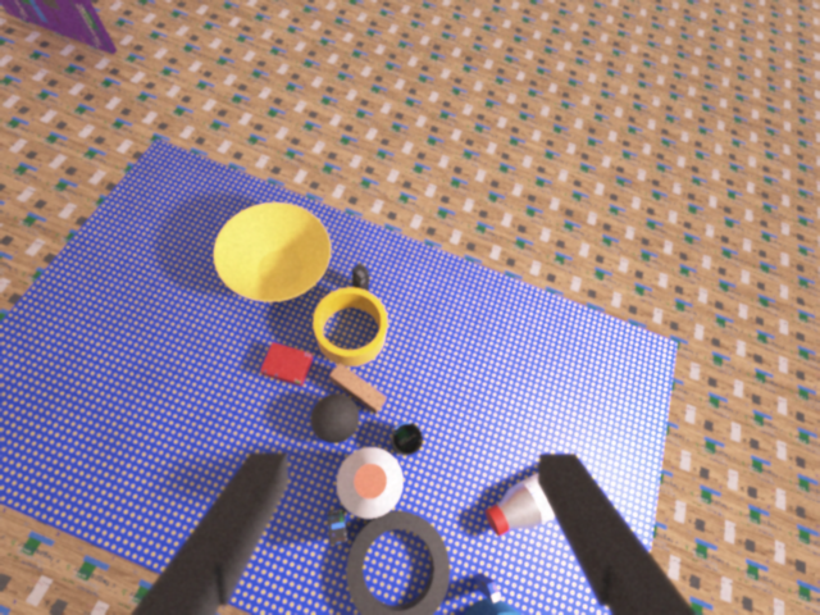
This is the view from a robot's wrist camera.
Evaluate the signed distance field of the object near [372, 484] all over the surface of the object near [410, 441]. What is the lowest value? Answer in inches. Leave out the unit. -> 0.5
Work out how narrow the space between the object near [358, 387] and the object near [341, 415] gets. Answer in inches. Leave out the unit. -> 0.3
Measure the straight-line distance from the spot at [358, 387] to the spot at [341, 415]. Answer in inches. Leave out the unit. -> 1.8
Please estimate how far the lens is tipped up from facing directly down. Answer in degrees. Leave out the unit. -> 24
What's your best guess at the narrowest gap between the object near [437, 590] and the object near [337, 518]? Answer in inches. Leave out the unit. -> 0.3
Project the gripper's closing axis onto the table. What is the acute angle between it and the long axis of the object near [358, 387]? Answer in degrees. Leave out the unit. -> 35
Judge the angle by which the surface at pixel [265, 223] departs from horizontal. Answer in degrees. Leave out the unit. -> 52
